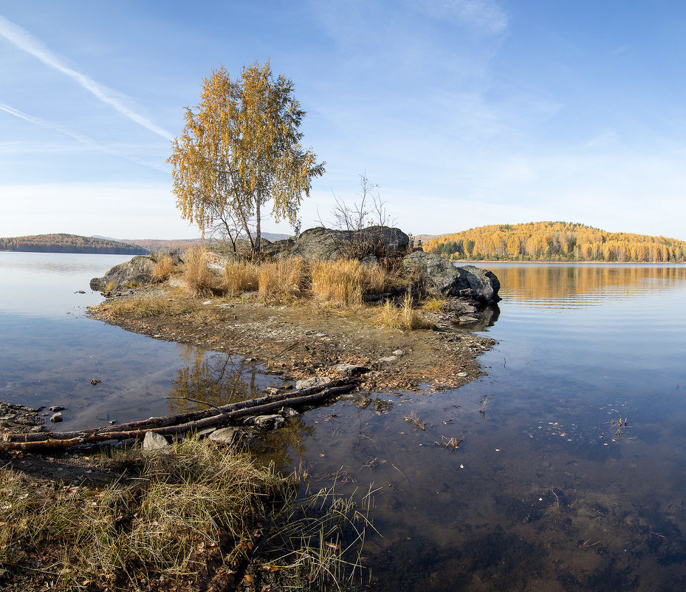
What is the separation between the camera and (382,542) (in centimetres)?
280

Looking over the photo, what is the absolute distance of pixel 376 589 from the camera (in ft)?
7.95

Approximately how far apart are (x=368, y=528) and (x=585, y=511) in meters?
1.76

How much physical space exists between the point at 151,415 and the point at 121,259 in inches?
2438

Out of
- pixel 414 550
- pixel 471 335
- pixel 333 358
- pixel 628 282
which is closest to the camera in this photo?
pixel 414 550

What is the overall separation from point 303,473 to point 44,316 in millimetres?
11176

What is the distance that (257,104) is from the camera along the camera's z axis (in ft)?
49.8

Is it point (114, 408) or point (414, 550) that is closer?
point (414, 550)

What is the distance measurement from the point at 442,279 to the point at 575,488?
10610 millimetres

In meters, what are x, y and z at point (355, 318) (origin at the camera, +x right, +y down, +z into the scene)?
(0.30, 0.54, 9.41)

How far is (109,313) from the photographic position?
11.4m

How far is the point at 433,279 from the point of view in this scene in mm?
13711

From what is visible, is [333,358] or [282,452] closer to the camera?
[282,452]

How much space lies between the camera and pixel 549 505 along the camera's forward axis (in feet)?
10.5

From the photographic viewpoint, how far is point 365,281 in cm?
1155

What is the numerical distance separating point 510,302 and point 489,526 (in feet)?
48.2

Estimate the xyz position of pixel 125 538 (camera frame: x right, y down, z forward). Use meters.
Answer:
(-1.33, 1.48, 2.44)

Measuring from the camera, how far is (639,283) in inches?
1063

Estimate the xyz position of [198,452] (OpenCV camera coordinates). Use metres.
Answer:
(-1.29, 1.39, 3.56)

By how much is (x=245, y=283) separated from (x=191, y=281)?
5.96 feet

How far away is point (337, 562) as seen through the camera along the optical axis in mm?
2561

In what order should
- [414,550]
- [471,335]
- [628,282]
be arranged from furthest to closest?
[628,282] → [471,335] → [414,550]
